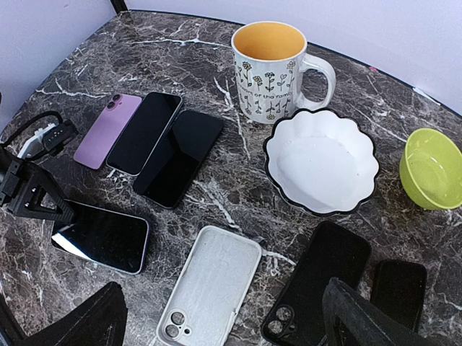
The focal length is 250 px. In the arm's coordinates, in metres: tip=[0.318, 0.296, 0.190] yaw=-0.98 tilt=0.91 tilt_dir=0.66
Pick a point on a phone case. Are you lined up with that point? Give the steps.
Phone case: at (214, 281)
Where the gripper would land if it went straight down: (241, 292)
Offset right in the image ~ -0.031 m
Offset up in the image ~ 0.013 m
Image right, in the arm's axes = (cos(yaw), sin(yaw)) = (cos(-0.98), sin(-0.98)) = (0.557, -0.830)
Image up, in the arm's axes = (-sin(yaw), cos(yaw)) = (0.830, 0.557)
Move = offset right * image right + offset up * image up = -0.031 * (0.557, -0.830) + 0.013 * (0.830, 0.557) = (-0.006, 0.033) m
Goal = tip + move = (0.318, 0.296) + (-0.006, 0.033) = (0.312, 0.329) m
Distance to move = sqrt((-0.006)**2 + 0.033**2) = 0.034 m
Lined up (within 0.02 m)? 0.034 >= 0.02, so no
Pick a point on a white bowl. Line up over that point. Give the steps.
White bowl: at (321, 165)
Where the gripper would land if it went straight down: (241, 292)
Offset right in the image ~ 0.106 m
Offset up in the image ~ 0.146 m
Image right, in the arm's axes = (cos(yaw), sin(yaw)) = (cos(-0.98), sin(-0.98)) = (0.557, -0.830)
Image up, in the arm's axes = (-sin(yaw), cos(yaw)) = (0.830, 0.557)
Move = offset right * image right + offset up * image up = 0.106 * (0.557, -0.830) + 0.146 * (0.830, 0.557) = (0.180, -0.007) m
Goal = tip + move = (0.318, 0.296) + (0.180, -0.007) = (0.498, 0.289) m
Distance to move = sqrt(0.180**2 + (-0.007)**2) = 0.180 m
Lined up before moving (within 0.02 m)? 0.180 >= 0.02, so no
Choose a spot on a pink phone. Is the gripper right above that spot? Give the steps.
Pink phone: at (94, 149)
Where the gripper would land if it went straight down: (241, 292)
Offset right in the image ~ -0.227 m
Offset up in the image ~ 0.200 m
Image right, in the arm's axes = (cos(yaw), sin(yaw)) = (cos(-0.98), sin(-0.98)) = (0.557, -0.830)
Image up, in the arm's axes = (-sin(yaw), cos(yaw)) = (0.830, 0.557)
Move = offset right * image right + offset up * image up = -0.227 * (0.557, -0.830) + 0.200 * (0.830, 0.557) = (0.040, 0.300) m
Goal = tip + move = (0.318, 0.296) + (0.040, 0.300) = (0.358, 0.596) m
Distance to move = sqrt(0.040**2 + 0.300**2) = 0.303 m
Lined up (within 0.02 m)? 0.303 >= 0.02, so no
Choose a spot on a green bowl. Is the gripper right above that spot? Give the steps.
Green bowl: at (430, 165)
Where the gripper would land if it went straight down: (241, 292)
Offset right in the image ~ 0.281 m
Offset up in the image ~ 0.135 m
Image right, in the arm's axes = (cos(yaw), sin(yaw)) = (cos(-0.98), sin(-0.98)) = (0.557, -0.830)
Image up, in the arm's axes = (-sin(yaw), cos(yaw)) = (0.830, 0.557)
Move = offset right * image right + offset up * image up = 0.281 * (0.557, -0.830) + 0.135 * (0.830, 0.557) = (0.269, -0.158) m
Goal = tip + move = (0.318, 0.296) + (0.269, -0.158) = (0.587, 0.138) m
Distance to move = sqrt(0.269**2 + (-0.158)**2) = 0.312 m
Lined up (within 0.02 m)? 0.312 >= 0.02, so no
